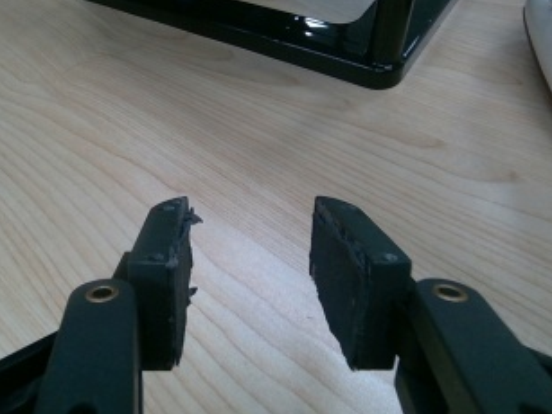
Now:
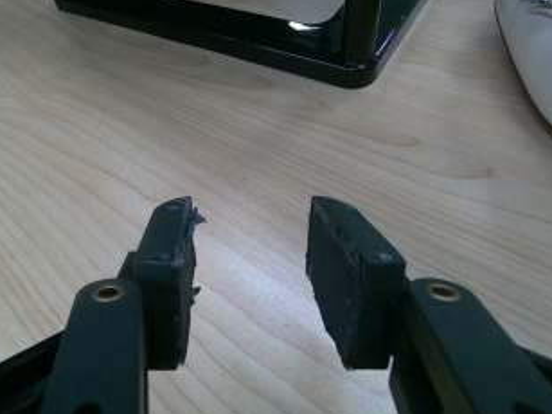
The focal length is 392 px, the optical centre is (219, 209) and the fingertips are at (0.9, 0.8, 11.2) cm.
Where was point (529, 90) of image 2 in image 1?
out of view
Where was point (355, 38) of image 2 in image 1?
[383, 40]
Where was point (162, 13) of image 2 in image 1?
[187, 7]
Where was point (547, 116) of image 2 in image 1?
out of view
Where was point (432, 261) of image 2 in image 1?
[455, 262]
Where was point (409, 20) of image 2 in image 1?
[435, 24]
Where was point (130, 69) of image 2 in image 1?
[154, 60]
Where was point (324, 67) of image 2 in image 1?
[351, 67]
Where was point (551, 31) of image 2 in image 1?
out of view
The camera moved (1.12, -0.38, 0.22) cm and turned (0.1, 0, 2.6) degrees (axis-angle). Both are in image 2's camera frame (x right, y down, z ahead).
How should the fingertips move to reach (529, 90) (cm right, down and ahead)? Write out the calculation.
Same point in image 1: out of view, so can't triangulate
Estimated depth ≈ 17.2 cm
Right of the camera ≈ 13.8 cm
Down from the camera ≈ -5.3 cm
Offset = (right, down, depth) − fingertips = (13.8, -5.3, 17.2) − (0.9, 0.8, 11.2) = (12.9, -6.1, 6.0) cm
Would closing now pinch that exact spot? no
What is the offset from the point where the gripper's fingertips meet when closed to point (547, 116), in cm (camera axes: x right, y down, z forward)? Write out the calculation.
Same point in image 1: out of view, so can't triangulate
Estimated depth ≈ 16.6 cm
Right of the camera ≈ 14.1 cm
Down from the camera ≈ -4.0 cm
Offset = (right, down, depth) − fingertips = (14.1, -4.0, 16.6) − (0.9, 0.8, 11.2) = (13.2, -4.8, 5.4) cm
Would closing now pinch that exact spot? no
